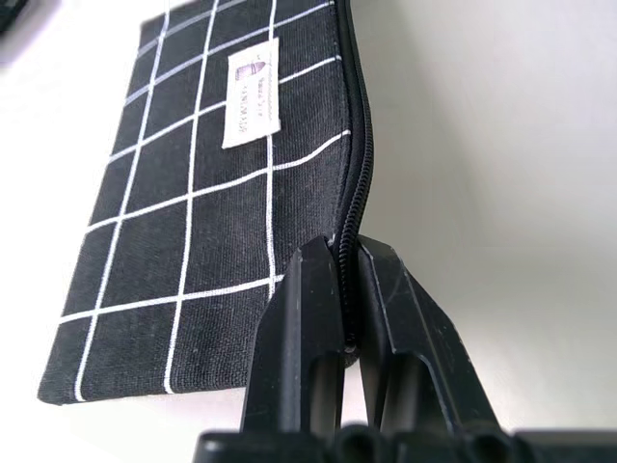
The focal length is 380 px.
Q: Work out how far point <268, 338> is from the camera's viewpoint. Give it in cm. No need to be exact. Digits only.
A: 7
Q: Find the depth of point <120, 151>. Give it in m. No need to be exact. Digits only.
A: 0.19
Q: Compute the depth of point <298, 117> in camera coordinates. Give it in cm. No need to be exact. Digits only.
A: 14
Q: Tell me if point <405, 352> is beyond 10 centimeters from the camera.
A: no
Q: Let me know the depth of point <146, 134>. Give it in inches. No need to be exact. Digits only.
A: 7
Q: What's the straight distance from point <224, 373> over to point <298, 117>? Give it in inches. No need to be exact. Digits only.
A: 4
